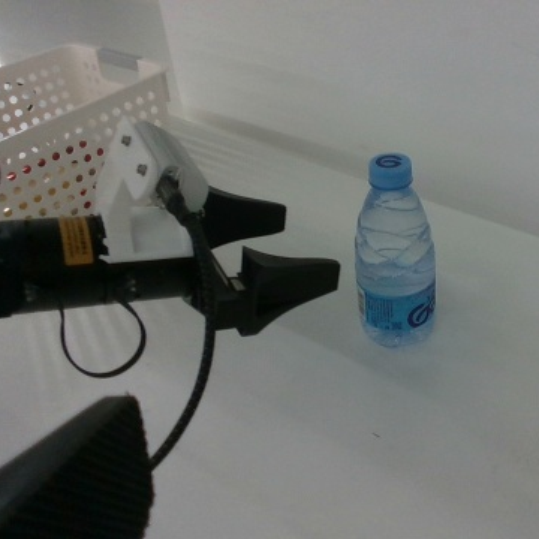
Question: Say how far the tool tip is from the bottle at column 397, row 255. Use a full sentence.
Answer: The bottle at column 397, row 255 is located 0.409 meters from the end effector's fingertips.

